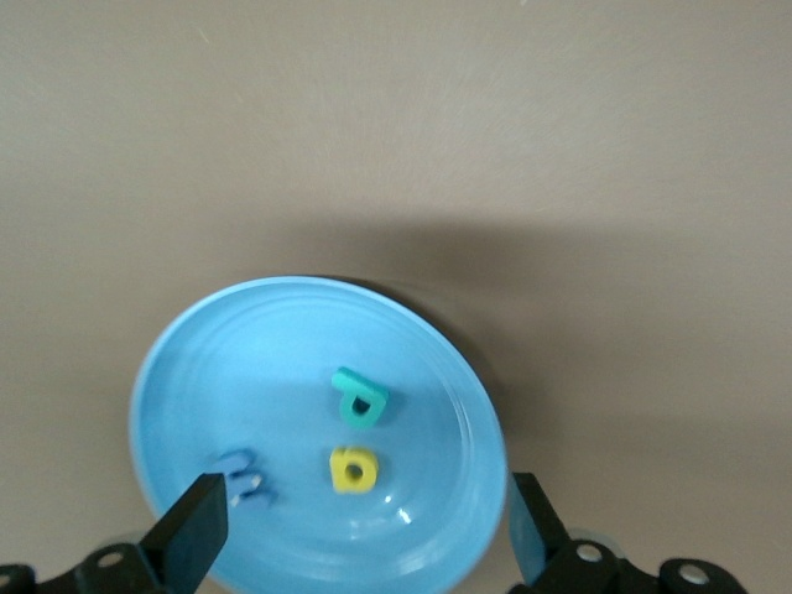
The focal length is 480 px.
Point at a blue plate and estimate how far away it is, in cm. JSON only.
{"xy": [187, 373], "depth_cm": 25.7}
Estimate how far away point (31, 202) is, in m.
0.26
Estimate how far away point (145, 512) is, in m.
0.30
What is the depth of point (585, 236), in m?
0.23
